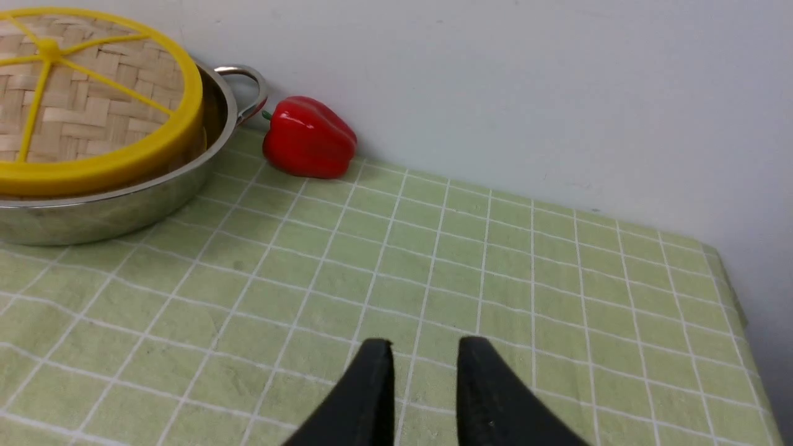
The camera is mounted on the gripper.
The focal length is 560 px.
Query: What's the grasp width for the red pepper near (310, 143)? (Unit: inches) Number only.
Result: 3.5
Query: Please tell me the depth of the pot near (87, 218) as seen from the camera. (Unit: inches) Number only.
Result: 16.4
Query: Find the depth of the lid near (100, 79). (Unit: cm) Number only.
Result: 45.7
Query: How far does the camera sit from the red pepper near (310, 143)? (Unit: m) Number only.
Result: 0.551
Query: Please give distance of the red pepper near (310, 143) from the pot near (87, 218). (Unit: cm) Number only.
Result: 21.0
